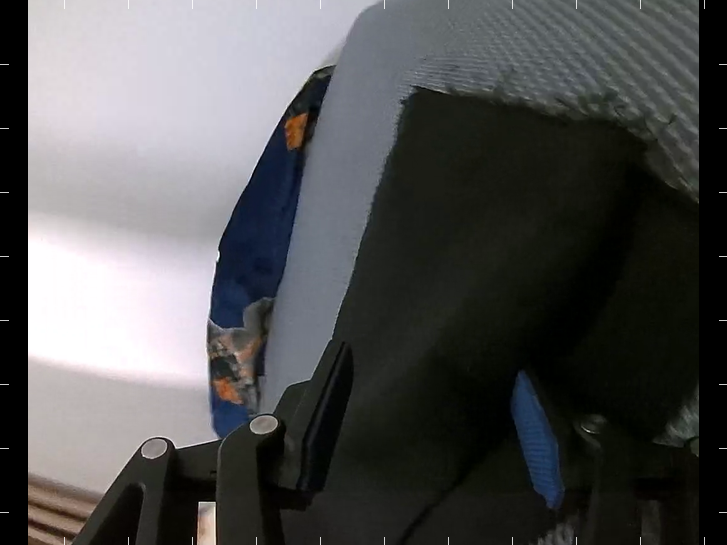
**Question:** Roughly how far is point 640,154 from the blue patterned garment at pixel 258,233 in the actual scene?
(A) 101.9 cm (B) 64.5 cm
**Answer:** B

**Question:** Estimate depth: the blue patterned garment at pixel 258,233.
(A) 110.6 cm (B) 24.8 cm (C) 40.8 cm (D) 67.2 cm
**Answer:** D

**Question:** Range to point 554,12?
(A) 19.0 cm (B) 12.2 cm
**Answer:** B

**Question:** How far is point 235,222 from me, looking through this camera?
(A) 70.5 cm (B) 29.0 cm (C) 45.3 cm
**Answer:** A

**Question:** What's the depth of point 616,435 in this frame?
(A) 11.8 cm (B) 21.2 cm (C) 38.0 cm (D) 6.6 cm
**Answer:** D

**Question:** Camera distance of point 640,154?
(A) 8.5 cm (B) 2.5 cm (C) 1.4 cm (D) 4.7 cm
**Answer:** A

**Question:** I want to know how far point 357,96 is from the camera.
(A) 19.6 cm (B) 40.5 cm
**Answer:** B

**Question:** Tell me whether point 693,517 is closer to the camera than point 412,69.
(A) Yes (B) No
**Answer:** A

